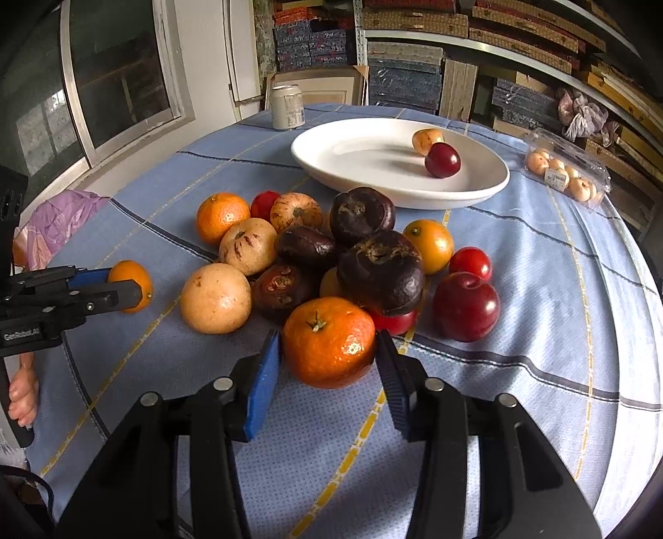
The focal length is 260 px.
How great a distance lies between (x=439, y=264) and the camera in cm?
15.0

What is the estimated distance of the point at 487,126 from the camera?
3.056 ft

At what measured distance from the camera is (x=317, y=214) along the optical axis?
0.19m

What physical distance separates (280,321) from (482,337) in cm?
11.7

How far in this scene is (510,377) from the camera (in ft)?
0.36

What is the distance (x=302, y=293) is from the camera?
0.14m

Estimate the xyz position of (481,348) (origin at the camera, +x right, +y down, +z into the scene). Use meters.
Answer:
(0.092, 0.045, 0.128)

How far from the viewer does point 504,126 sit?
848 mm

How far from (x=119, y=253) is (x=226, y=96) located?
1.42 meters

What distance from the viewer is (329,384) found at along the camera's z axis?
104 millimetres

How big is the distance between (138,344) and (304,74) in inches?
60.95

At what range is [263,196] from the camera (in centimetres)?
20.6

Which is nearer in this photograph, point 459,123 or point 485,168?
point 485,168

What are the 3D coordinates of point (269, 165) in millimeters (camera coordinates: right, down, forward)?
(-78, -146, 317)

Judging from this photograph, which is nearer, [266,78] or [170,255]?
[170,255]

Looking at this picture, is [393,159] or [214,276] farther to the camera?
[393,159]

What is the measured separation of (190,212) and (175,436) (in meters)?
0.26
